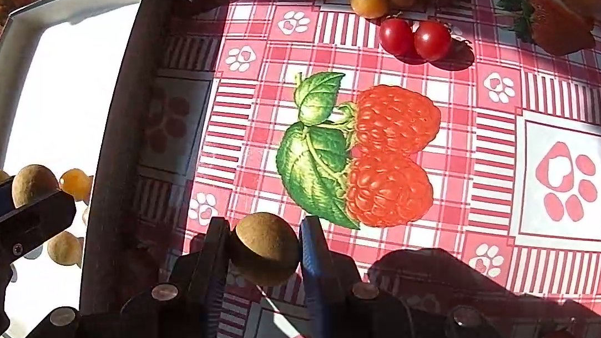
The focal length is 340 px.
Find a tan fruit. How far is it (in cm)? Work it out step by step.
Position in the image: (266, 249)
Endpoints: (239, 223), (291, 274)
Size in pixels = sqrt((291 - 239)**2 + (274 - 223)**2) = 73 px
Real size ~ 2.5 cm
Depth = focal length * real size / size in pixels = 340 * 2.5 / 73 = 11.6 cm
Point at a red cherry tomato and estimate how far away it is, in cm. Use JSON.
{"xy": [432, 39], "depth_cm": 15.9}
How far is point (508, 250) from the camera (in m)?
0.135
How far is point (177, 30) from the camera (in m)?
0.232
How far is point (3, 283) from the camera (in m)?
0.084
